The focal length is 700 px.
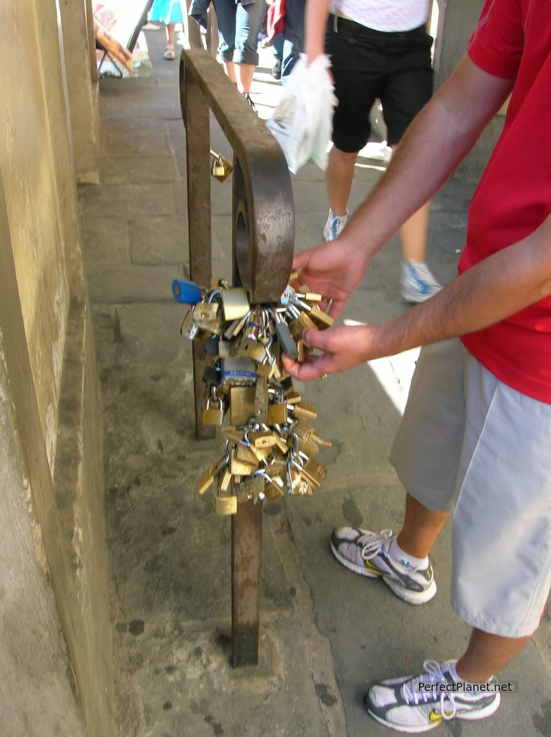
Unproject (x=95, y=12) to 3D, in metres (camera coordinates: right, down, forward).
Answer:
(-1.58, -3.13, 6.13)

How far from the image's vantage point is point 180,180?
13.7ft

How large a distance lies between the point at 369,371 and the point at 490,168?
1.50 metres

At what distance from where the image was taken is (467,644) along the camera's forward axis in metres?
1.74

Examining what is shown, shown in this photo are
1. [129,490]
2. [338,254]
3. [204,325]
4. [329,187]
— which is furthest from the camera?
[329,187]

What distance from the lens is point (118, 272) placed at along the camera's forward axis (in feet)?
10.5

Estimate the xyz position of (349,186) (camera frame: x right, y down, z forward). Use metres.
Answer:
(0.35, -0.86, 3.28)

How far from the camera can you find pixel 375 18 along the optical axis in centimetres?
276

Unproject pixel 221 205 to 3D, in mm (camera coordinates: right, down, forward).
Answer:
(-303, -919, 3932)

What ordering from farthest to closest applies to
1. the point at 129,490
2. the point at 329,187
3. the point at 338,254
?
the point at 329,187 > the point at 129,490 > the point at 338,254

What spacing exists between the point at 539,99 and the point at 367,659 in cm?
127

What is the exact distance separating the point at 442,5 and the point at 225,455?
4038mm

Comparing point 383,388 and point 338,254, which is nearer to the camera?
point 338,254

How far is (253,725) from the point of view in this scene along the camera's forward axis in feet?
4.93

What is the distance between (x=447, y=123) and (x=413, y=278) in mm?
1711

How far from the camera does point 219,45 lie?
5.42 metres

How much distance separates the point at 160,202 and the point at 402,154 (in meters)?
2.70

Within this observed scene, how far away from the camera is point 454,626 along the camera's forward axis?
1.76 m

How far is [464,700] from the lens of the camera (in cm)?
155

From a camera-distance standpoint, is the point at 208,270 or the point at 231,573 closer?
the point at 231,573

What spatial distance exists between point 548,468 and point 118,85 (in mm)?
5668

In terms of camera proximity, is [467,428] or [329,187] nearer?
[467,428]

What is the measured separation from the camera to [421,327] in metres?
1.12
